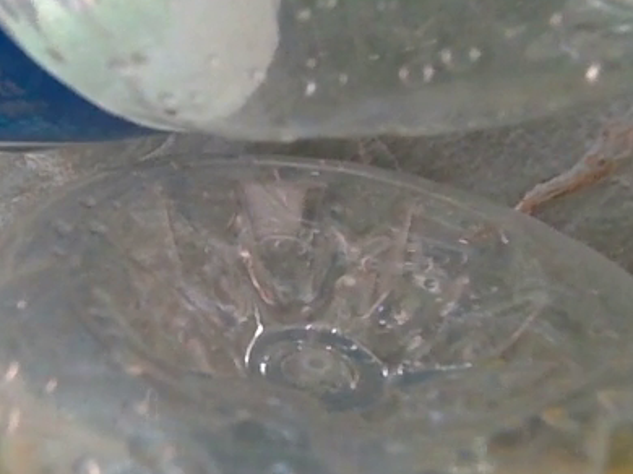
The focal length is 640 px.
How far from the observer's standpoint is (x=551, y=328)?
0.079 metres

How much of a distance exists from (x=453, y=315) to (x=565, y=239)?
0.017 metres

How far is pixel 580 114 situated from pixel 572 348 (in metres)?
0.028

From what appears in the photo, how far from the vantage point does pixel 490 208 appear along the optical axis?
3.23 inches

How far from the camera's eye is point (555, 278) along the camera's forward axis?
80 millimetres

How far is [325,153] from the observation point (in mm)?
86

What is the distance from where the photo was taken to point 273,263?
0.081 metres

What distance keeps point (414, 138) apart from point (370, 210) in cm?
1.1

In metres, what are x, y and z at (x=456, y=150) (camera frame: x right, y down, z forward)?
(0.018, -0.011, 0.081)

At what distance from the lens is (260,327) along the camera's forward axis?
78 mm

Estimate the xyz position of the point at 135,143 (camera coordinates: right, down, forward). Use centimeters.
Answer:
(-2.7, -1.4, 9.2)

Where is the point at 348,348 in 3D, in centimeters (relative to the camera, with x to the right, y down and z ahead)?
(0.4, 1.3, 7.7)

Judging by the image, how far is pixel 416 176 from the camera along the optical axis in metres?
0.084

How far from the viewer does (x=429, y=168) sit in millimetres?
83

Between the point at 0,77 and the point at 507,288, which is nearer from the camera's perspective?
the point at 0,77

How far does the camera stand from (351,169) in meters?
0.083

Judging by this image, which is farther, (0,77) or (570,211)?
(570,211)
